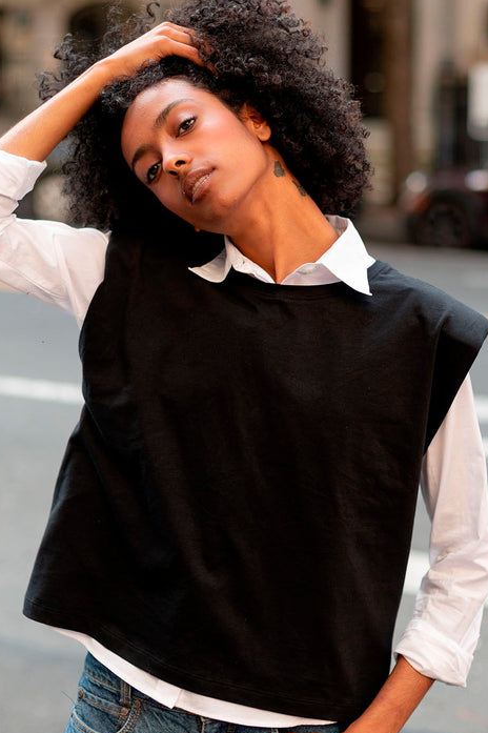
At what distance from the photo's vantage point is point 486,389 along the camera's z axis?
7.85 meters

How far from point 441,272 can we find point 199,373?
37.8ft

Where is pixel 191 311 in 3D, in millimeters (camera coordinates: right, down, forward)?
(-72, -76, 1742)

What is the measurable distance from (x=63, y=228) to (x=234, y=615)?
2.10 ft

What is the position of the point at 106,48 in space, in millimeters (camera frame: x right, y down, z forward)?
(-225, -520, 2032)

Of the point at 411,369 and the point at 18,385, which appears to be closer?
the point at 411,369

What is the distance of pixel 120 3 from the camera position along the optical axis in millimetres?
2229

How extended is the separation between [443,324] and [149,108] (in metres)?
0.53

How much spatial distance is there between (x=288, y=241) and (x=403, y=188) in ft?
48.7

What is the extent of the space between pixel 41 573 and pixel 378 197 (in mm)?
17588

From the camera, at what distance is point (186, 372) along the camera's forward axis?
5.60 ft

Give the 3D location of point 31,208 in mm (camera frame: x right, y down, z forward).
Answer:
(-2805, -2077, 16467)

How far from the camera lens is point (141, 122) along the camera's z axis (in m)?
1.82

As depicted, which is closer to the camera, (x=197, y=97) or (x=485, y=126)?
(x=197, y=97)

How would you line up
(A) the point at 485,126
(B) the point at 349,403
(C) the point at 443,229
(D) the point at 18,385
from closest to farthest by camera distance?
(B) the point at 349,403 → (D) the point at 18,385 → (C) the point at 443,229 → (A) the point at 485,126

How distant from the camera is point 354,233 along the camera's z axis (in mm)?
1850

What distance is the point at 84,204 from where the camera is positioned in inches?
80.9

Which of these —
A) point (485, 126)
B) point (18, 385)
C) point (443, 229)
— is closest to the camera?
point (18, 385)

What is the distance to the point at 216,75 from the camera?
1.85m

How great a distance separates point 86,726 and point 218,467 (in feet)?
1.35

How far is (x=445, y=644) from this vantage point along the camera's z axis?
176 cm

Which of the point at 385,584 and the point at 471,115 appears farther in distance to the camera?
the point at 471,115

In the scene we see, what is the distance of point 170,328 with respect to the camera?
68.7 inches
